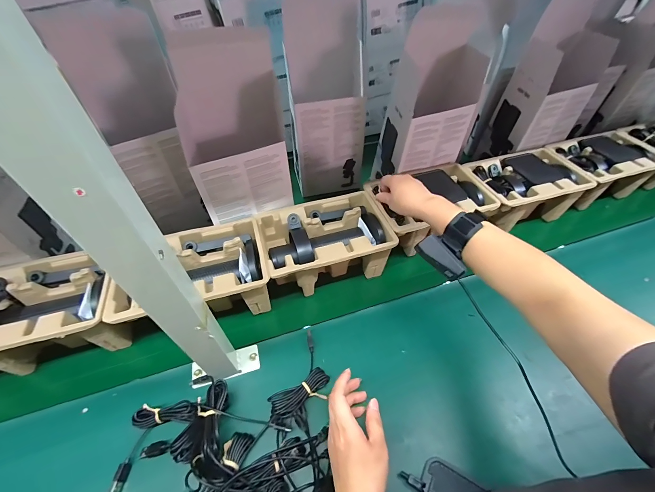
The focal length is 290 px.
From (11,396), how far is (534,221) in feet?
3.390

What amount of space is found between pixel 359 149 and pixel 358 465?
0.570 meters

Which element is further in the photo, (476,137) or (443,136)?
(476,137)

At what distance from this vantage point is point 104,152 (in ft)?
0.610

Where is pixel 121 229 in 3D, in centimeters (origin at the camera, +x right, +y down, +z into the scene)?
(-13.9, -1.1, 19.5)

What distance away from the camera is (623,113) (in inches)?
30.20

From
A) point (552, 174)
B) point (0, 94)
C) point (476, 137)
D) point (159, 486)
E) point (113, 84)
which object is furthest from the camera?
point (476, 137)

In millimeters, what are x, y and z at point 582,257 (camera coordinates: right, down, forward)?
(532, 23, 604)

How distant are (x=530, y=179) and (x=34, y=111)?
72.9cm

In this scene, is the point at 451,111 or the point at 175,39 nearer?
the point at 175,39

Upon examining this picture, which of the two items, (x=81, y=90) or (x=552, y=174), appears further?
(x=552, y=174)

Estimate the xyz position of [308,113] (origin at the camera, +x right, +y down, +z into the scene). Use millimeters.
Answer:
(-37, -258, 566)

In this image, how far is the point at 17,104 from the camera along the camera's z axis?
0.137m

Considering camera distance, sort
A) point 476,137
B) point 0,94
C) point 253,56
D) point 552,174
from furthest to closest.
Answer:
point 476,137, point 552,174, point 253,56, point 0,94

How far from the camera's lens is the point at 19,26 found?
13.5 centimetres

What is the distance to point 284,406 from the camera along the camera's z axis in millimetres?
395

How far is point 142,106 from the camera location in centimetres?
53.8

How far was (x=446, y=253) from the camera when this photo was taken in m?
0.400

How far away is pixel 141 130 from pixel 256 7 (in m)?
0.333

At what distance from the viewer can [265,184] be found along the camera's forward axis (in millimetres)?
494

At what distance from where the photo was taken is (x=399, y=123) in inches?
22.11

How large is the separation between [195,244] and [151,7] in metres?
0.432

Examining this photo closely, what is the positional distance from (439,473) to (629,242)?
2.100ft
